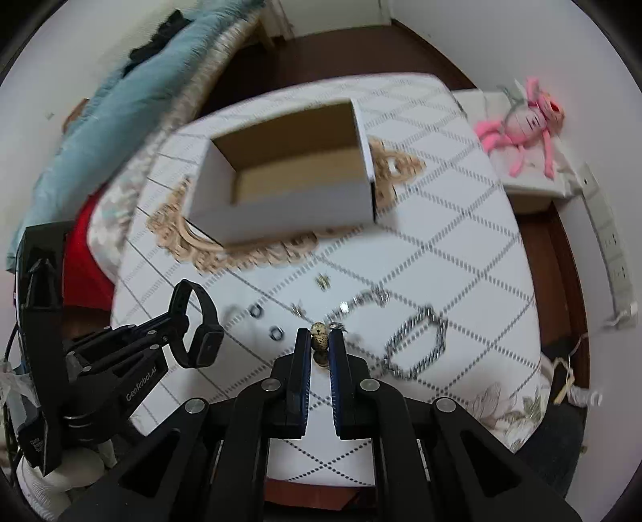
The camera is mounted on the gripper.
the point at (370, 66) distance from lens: 983 millimeters.
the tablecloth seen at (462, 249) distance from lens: 207 millimeters.
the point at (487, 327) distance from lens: 181 millimeters.
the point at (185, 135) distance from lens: 379 millimeters.
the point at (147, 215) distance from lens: 330 millimeters.
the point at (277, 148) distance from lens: 272 millimeters.
